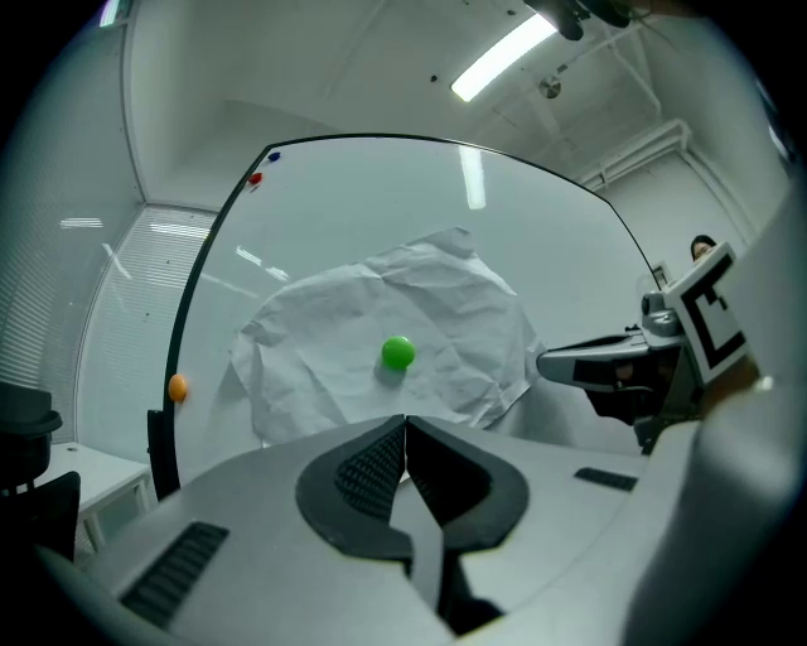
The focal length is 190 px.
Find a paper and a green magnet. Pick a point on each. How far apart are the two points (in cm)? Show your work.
Paper: pixel (342, 342), depth: about 17.2 cm
Green magnet: pixel (397, 352), depth: about 16.6 cm
Difference across the image: about 5.2 cm
Depth difference = 17.2 - 16.6 = 0.6 cm
Total distance = sqrt(difference across the image^2 + depth difference^2) = sqrt(5.2^2 + 0.6^2) = 5.2 cm
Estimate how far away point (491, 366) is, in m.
0.179
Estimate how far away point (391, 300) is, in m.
0.192
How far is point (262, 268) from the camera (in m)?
0.190
